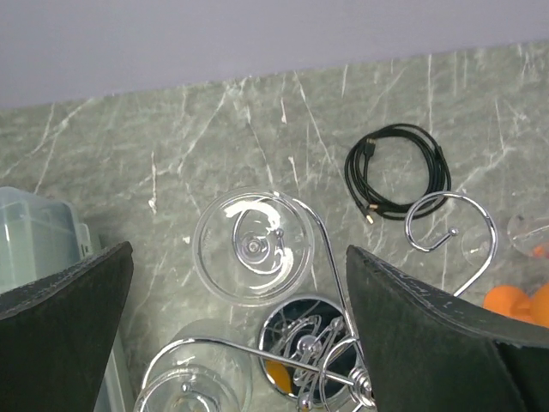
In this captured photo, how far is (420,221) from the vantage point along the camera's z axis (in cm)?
58.0

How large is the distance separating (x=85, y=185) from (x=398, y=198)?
0.495 metres

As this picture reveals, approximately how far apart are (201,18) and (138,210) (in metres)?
0.296

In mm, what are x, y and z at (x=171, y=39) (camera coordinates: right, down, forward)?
(-151, -246, 537)

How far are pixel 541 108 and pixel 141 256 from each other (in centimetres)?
69.9

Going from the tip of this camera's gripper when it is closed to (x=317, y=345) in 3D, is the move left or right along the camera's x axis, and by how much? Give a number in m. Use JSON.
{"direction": "right", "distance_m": 0.073}

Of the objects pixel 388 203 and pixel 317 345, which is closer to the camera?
pixel 317 345

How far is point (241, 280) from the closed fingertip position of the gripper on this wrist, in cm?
38.8

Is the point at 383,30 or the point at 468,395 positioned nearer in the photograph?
the point at 468,395

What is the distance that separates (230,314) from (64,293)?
456 millimetres

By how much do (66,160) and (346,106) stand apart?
0.471 m

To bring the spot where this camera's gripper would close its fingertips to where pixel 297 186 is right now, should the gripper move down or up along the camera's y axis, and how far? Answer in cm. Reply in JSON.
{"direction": "up", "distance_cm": 4.9}

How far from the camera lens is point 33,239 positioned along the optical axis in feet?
1.182

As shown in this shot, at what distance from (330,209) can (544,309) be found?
287 millimetres

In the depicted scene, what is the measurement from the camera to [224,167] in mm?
591

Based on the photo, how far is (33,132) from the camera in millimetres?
595

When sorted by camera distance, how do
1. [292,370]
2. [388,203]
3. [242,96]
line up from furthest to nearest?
[242,96] → [388,203] → [292,370]

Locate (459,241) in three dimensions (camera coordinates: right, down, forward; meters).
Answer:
(0.279, 0.054, 0.574)

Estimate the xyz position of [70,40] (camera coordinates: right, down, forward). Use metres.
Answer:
(-0.290, -0.235, 0.507)

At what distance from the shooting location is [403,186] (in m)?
0.594

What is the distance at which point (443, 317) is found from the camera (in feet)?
0.263

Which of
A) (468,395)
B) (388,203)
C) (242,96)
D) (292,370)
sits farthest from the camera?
(242,96)

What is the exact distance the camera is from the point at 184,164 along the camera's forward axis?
23.23 inches

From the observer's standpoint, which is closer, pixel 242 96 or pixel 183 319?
pixel 183 319

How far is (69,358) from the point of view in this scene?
0.314 feet

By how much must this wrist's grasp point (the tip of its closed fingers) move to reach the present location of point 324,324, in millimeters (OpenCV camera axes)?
(83, 144, 365)

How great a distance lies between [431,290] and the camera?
9.9 cm
